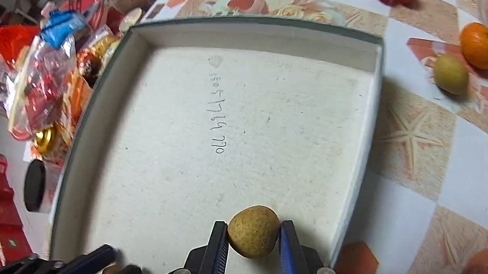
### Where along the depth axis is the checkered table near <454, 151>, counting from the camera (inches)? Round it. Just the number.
4

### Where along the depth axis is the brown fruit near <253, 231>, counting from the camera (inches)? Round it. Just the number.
4

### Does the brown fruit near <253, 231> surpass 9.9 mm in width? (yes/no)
Yes

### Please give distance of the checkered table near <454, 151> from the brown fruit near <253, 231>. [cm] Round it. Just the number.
13

